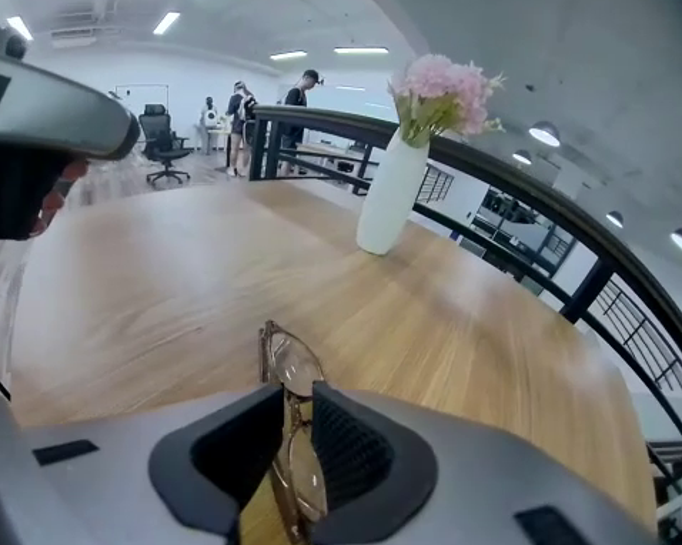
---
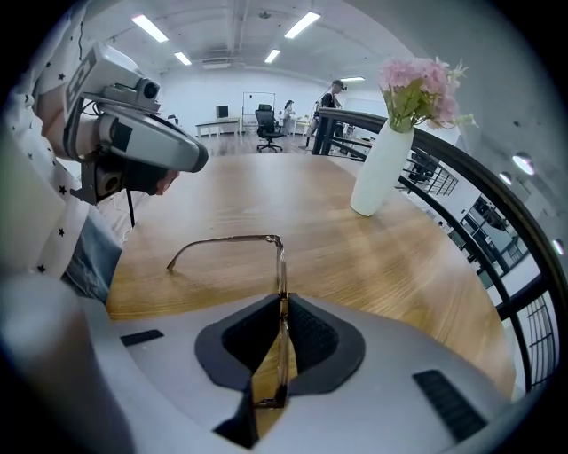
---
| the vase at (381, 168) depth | 19.8cm. |
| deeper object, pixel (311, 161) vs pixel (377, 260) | Pixel (311, 161). |
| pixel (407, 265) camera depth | 18.3cm. |
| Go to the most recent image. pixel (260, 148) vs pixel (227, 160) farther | Pixel (260, 148). |
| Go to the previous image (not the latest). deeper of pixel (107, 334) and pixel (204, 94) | Pixel (204, 94). |
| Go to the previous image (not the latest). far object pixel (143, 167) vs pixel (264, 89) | Pixel (264, 89). |
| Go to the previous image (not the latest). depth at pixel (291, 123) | 86.2cm. |
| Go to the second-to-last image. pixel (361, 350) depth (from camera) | 19.5cm. |
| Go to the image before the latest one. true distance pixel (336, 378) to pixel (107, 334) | 19.5cm. |
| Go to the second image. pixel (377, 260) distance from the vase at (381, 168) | 15.9cm. |
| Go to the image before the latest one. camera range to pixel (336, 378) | 16.2cm. |
